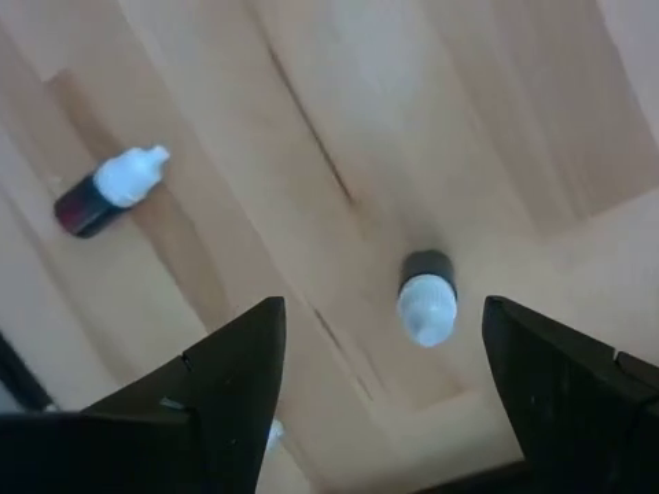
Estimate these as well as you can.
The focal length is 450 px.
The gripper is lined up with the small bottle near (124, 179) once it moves 91 mm to the left and 22 mm up.
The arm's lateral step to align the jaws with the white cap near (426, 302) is 12 mm to the right.
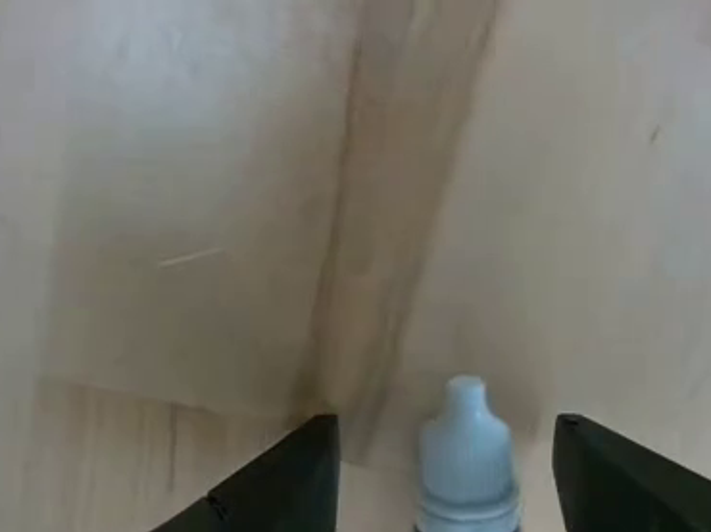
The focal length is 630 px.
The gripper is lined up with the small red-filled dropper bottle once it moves 1 mm to the right and 2 mm down.
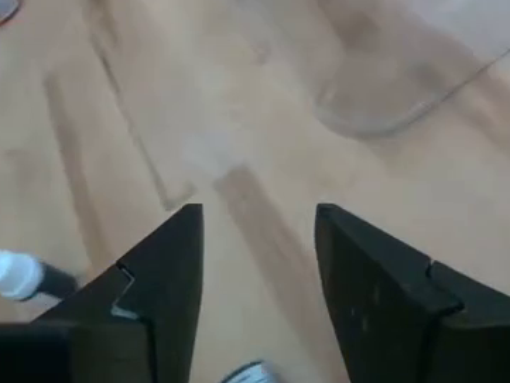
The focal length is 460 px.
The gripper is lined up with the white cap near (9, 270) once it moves 97 mm to the left and 54 mm down.
